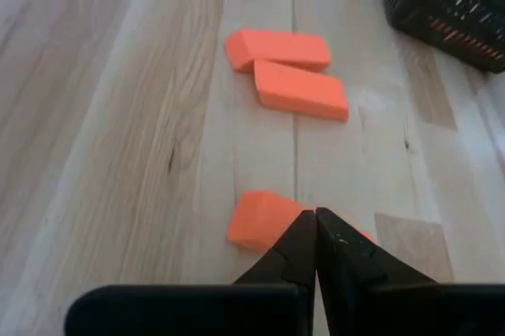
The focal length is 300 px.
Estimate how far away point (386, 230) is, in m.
0.15
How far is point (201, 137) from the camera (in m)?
0.13
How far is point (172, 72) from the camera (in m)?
0.14
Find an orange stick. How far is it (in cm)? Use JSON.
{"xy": [296, 49], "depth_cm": 16.6}
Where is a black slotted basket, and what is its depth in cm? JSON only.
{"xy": [496, 33], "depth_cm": 24.4}
